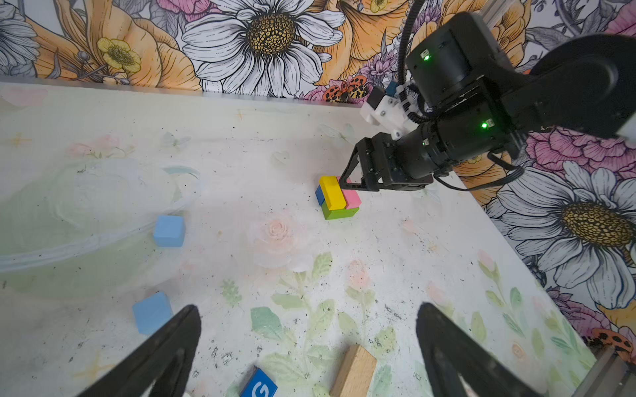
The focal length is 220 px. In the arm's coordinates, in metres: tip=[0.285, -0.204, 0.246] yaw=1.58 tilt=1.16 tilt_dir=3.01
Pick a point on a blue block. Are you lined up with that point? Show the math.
Blue block: at (153, 310)
Where the gripper would land if lowered vertically: (246, 361)
Error right in the picture ≈ -0.109 m
Error up in the picture ≈ 0.040 m
Picture right, in the arm's axes = (cos(yaw), sin(yaw)) = (cos(1.58), sin(1.58)) = (-0.009, 1.000)
Picture up, in the arm's axes = (-sin(yaw), cos(yaw)) = (-1.000, -0.009)
Move = error right · picture right + error up · picture up = -0.109 · (-0.009, 1.000) + 0.040 · (-1.000, -0.009) = (-0.039, -0.109) m
Goal = tip + move = (0.285, -0.204) + (-0.039, -0.109) = (0.246, -0.313) m
Distance to move = √((-0.039)² + (-0.109)²) = 0.116 m
Lined up (within 0.02 m)? 0.116 ≥ 0.02, so no
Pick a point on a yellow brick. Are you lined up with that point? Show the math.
Yellow brick: at (334, 199)
Where the gripper would land if lowered vertically: (246, 361)
Error right in the picture ≈ 0.109 m
Error up in the picture ≈ 0.216 m
Picture right, in the arm's axes = (cos(yaw), sin(yaw)) = (cos(1.58), sin(1.58)) = (-0.009, 1.000)
Picture up, in the arm's axes = (-sin(yaw), cos(yaw)) = (-1.000, -0.009)
Move = error right · picture right + error up · picture up = 0.109 · (-0.009, 1.000) + 0.216 · (-1.000, -0.009) = (-0.217, 0.107) m
Goal = tip + move = (0.285, -0.204) + (-0.217, 0.107) = (0.068, -0.097) m
Distance to move = √((-0.217)² + 0.107²) = 0.242 m
Lined up (within 0.02 m)? 0.242 ≥ 0.02, so no
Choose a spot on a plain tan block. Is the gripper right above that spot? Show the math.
Plain tan block: at (356, 371)
Where the gripper would land if lowered vertically: (246, 361)
Error right in the picture ≈ 0.129 m
Error up in the picture ≈ -0.009 m
Picture right, in the arm's axes = (cos(yaw), sin(yaw)) = (cos(1.58), sin(1.58)) = (-0.009, 1.000)
Picture up, in the arm's axes = (-sin(yaw), cos(yaw)) = (-1.000, -0.009)
Move = error right · picture right + error up · picture up = 0.129 · (-0.009, 1.000) + (-0.009) · (-1.000, -0.009) = (0.008, 0.129) m
Goal = tip + move = (0.285, -0.204) + (0.008, 0.129) = (0.293, -0.075) m
Distance to move = √(0.008² + 0.129²) = 0.129 m
Lined up (within 0.02 m)? 0.129 ≥ 0.02, so no
